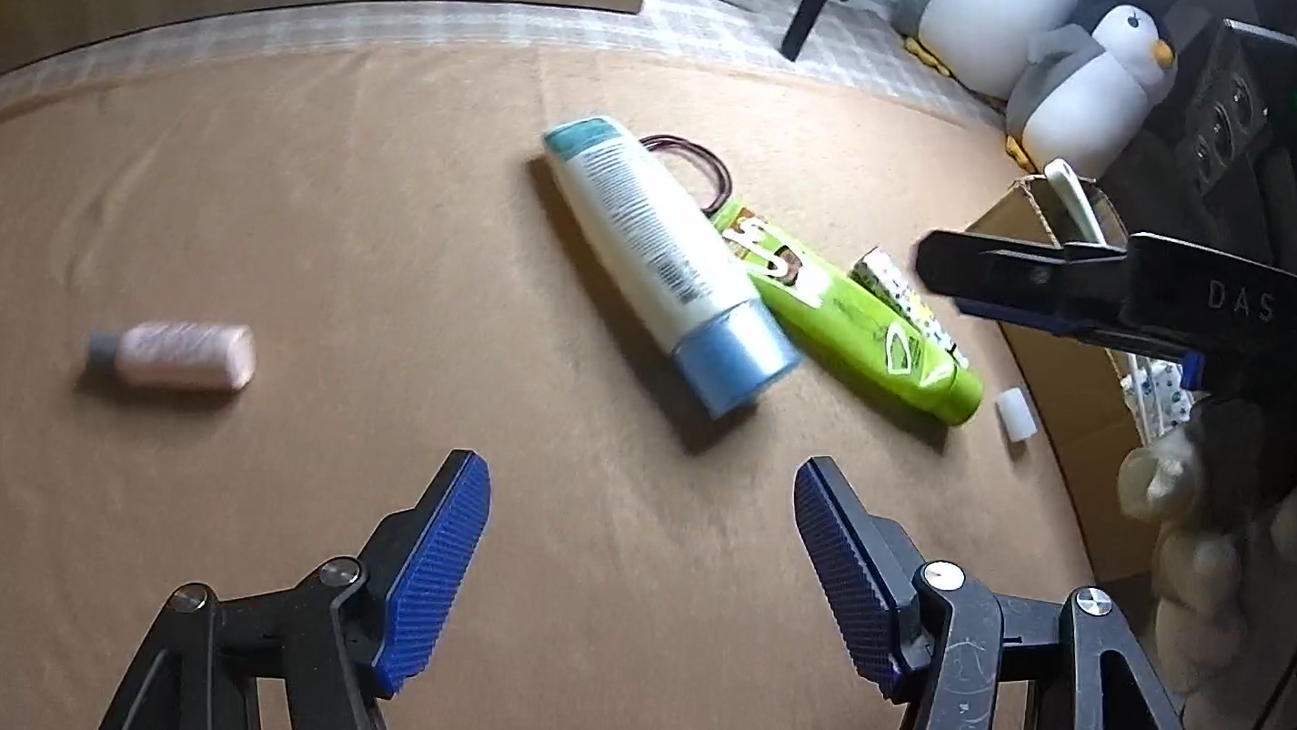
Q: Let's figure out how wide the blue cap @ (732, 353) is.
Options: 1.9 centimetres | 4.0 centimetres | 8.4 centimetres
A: 4.0 centimetres
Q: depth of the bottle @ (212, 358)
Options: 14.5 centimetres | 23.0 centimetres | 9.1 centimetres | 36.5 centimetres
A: 14.5 centimetres
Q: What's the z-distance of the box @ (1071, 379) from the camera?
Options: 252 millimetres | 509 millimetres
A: 252 millimetres
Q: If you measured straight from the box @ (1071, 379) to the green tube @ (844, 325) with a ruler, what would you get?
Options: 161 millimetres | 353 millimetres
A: 161 millimetres
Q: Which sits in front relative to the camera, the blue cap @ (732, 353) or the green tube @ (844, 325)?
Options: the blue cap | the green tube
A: the blue cap
